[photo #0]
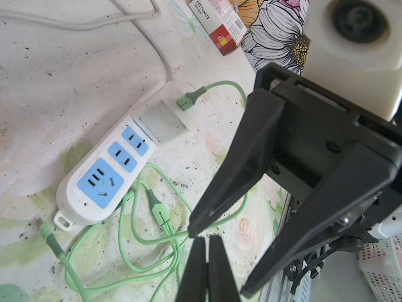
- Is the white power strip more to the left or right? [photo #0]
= left
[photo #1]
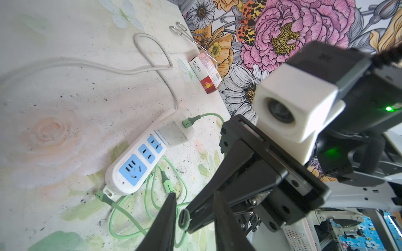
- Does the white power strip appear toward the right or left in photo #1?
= left
